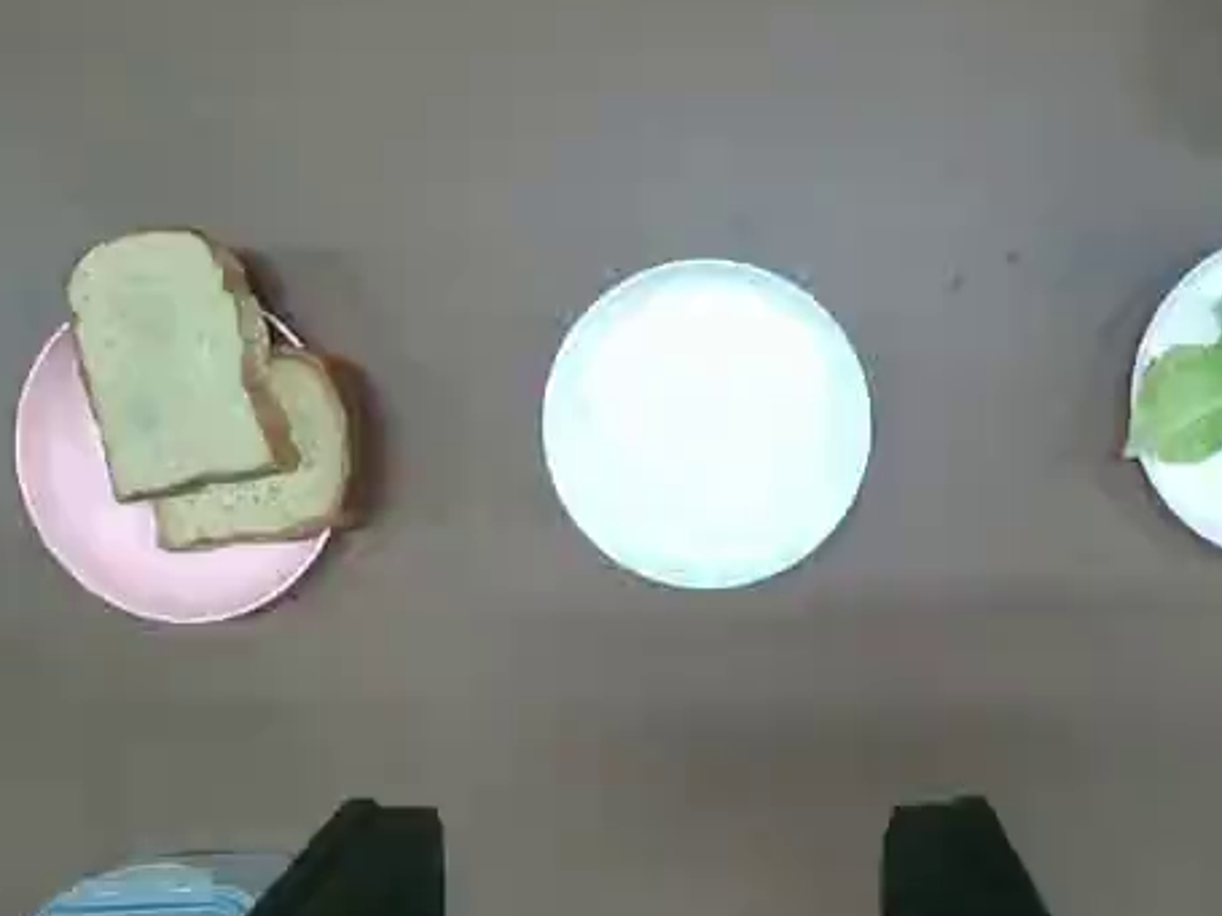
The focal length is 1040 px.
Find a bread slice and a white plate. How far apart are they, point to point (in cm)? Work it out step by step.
Bread slice: at (170, 329), depth ≈ 58.8 cm
White plate: at (707, 401), depth ≈ 59.7 cm
Difference across the image ≈ 30.9 cm
Depth difference = 59.7 − 58.8 = 0.9 cm
Straight-line distance = √(difference across the image² + depth difference²) = √(30.9² + 0.9²) = 30.9 cm
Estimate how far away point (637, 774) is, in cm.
62.7
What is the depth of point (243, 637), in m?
0.636
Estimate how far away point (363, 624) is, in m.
0.630
